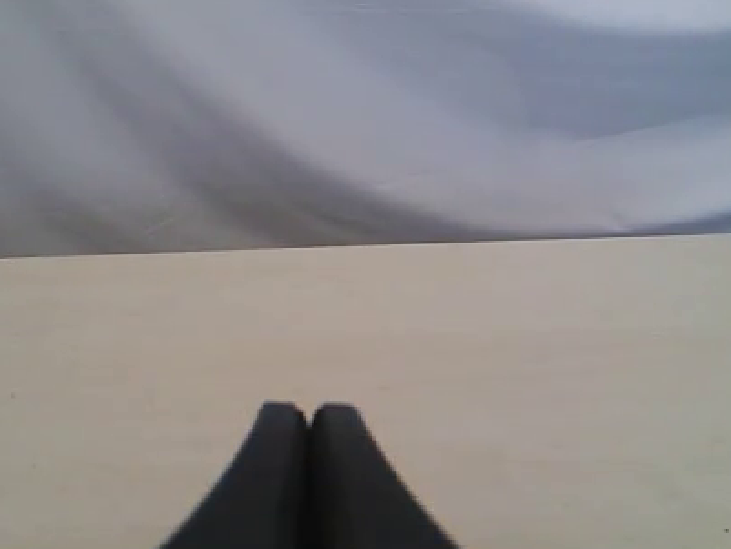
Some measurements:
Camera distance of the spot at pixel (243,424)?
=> 0.496 m
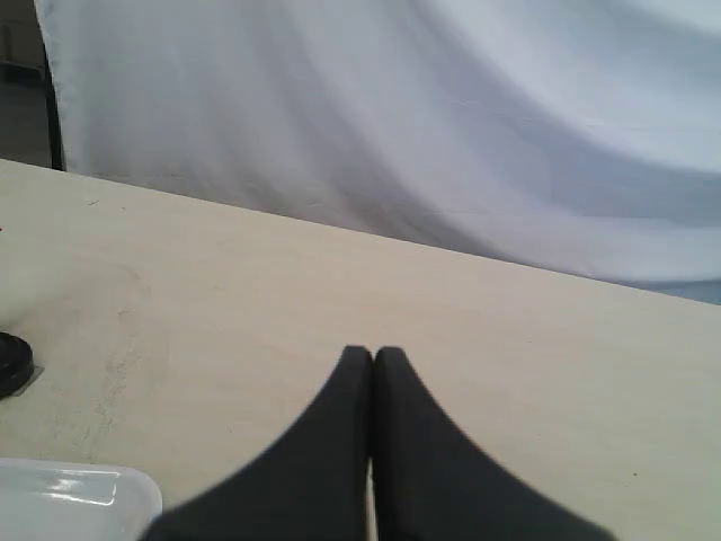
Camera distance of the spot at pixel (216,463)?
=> 0.356 m
